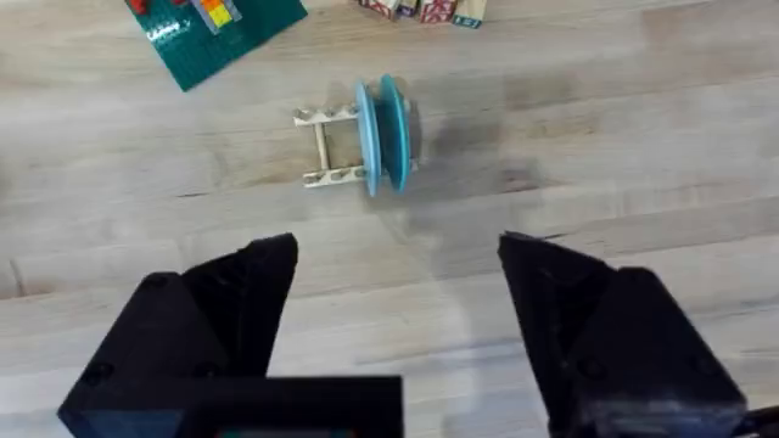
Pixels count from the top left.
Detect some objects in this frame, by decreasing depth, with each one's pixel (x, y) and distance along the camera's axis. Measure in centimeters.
- green lego baseplate: [191, 51]; 48.1 cm
- blue plate: [392, 118]; 39.8 cm
- blue plate: [368, 127]; 38.5 cm

